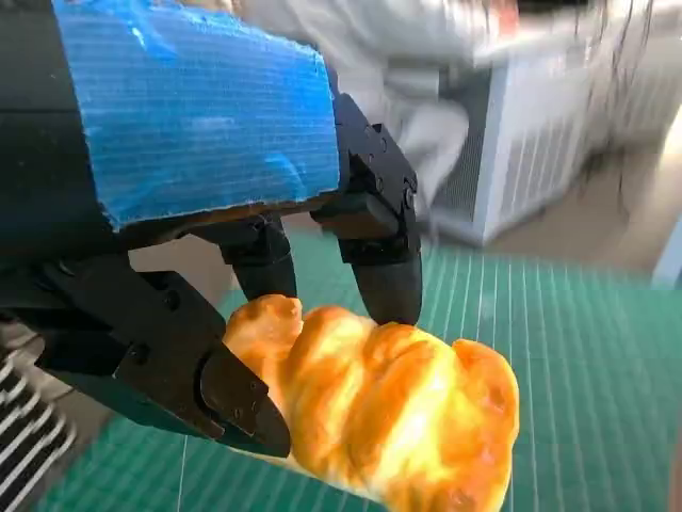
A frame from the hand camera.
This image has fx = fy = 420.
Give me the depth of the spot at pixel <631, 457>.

18.6 cm

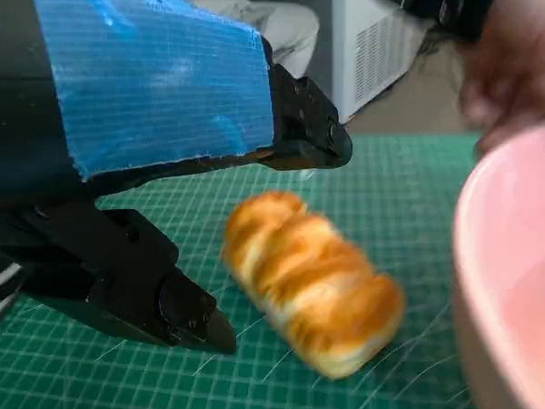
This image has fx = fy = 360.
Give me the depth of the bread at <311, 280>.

16.0 cm

